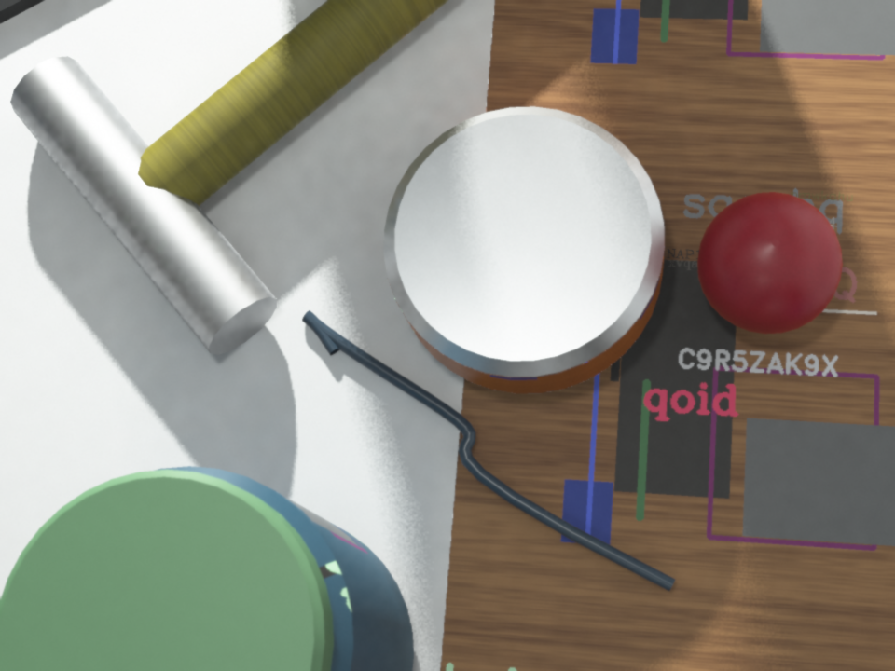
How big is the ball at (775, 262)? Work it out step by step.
Physical span ≈ 4.2 cm
Edge pixels: (697, 262), (842, 262)
Span in pixels = 842 - 697 = 145 px
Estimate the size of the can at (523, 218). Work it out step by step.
Physical span ≈ 8.7 cm
Edge pixels: (523, 107), (523, 393)
Span in pixels = 393 - 107 = 286 px
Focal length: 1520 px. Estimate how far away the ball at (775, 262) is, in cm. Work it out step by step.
Distance = focal length · physical span / span in pixels = 1520 · 4.2 / 145 = 44.0 cm
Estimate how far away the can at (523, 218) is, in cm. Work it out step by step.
Distance = focal length · physical span / span in pixels = 1520 · 8.7 / 286 = 46.2 cm
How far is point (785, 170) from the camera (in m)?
0.488
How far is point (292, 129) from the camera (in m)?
0.501
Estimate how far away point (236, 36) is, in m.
0.520
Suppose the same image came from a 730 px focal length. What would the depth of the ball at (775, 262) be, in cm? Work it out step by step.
Distance = focal length · physical span / span in pixels = 730 · 4.2 / 145 = 21.1 cm
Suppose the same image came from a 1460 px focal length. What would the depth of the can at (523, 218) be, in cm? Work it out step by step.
Distance = focal length · physical span / span in pixels = 1460 · 8.7 / 286 = 44.4 cm
